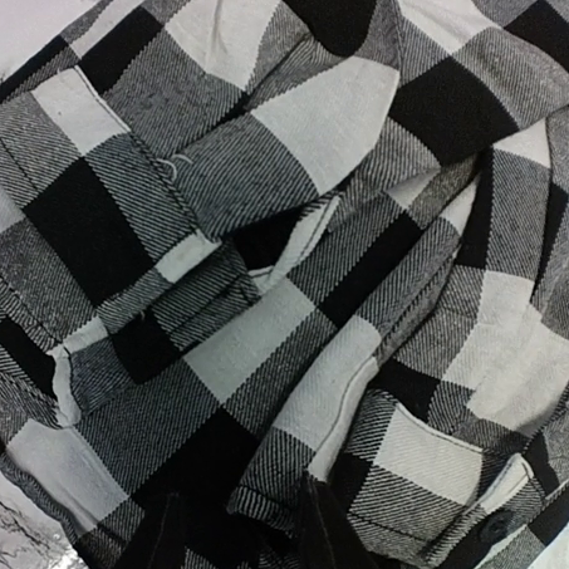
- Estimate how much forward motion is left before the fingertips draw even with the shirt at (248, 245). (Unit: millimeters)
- 45 millimeters
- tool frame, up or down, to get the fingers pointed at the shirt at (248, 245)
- up
